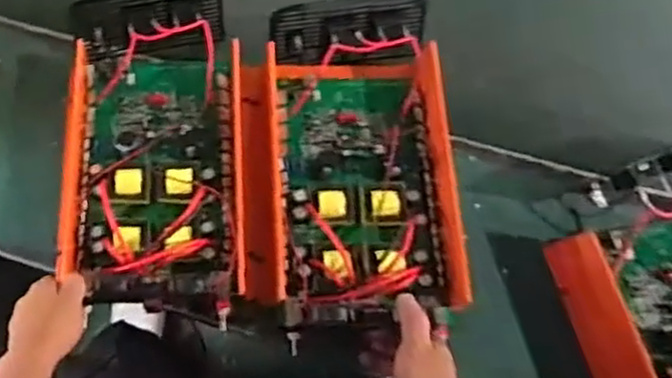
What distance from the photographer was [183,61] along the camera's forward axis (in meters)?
0.88

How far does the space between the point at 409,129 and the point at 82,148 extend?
1.256ft

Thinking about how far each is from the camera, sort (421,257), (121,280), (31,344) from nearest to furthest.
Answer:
1. (31,344)
2. (121,280)
3. (421,257)

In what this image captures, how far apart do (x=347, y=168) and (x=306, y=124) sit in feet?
0.23

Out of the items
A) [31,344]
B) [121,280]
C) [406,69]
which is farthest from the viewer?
[406,69]

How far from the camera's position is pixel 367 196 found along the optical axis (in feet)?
2.63

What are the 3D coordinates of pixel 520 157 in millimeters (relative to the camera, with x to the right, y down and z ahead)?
(203, -41, 901)

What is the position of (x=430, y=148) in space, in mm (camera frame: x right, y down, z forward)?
(98, -49, 846)

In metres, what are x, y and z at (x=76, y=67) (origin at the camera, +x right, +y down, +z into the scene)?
(-0.305, -0.142, 0.779)

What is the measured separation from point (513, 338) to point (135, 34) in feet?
1.72

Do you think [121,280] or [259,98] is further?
[259,98]

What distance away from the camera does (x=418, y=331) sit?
70.8 centimetres

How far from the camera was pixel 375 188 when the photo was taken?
0.80 meters

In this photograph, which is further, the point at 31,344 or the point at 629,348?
the point at 629,348

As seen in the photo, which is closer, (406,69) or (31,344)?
(31,344)

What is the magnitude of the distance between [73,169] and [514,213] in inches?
20.10

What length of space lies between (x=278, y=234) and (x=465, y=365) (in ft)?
0.82

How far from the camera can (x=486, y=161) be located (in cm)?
88.9

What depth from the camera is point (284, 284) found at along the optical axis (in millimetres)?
760

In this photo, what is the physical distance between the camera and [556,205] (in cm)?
87.1

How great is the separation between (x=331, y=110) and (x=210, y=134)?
148 mm

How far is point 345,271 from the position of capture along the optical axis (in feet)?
2.48

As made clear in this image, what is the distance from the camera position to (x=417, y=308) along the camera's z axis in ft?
2.39
